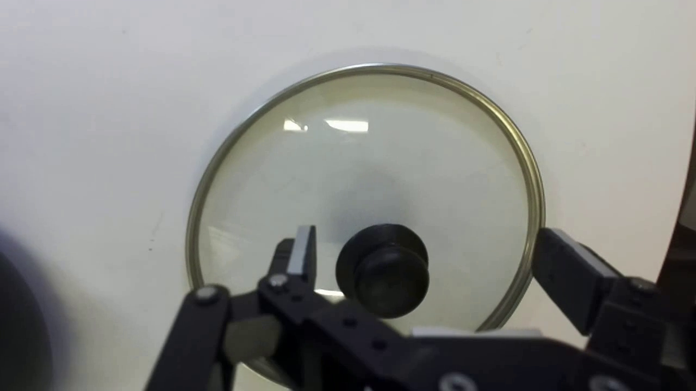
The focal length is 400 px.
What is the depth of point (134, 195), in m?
0.252
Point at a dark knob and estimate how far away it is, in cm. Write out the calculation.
Pixel: (383, 278)
Opposite edges: (346, 243), (426, 292)
Apparent size = √((426 - 346)² + (292 - 243)²) = 94 px
Physical size ≈ 5.8 cm
Distance = focal length · physical size / apparent size = 400 · 5.8 / 94 = 24.7 cm
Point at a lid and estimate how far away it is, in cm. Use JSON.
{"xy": [380, 145], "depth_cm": 26.5}
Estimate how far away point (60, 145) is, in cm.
23.6
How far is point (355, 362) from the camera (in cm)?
7.9
